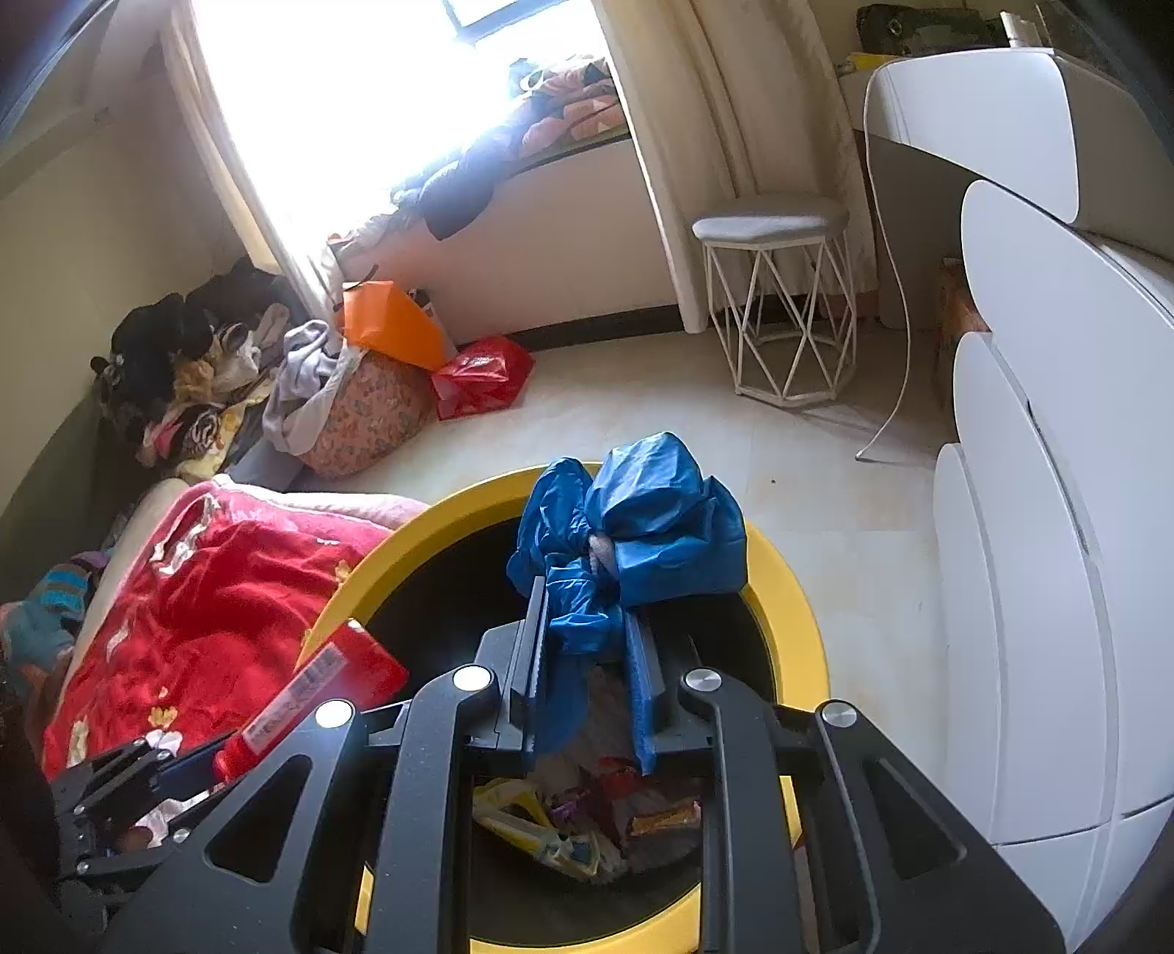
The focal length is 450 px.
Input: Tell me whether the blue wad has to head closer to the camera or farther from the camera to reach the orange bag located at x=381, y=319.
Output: farther
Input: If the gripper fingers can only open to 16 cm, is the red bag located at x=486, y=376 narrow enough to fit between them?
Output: no
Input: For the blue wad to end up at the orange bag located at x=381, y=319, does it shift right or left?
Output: left
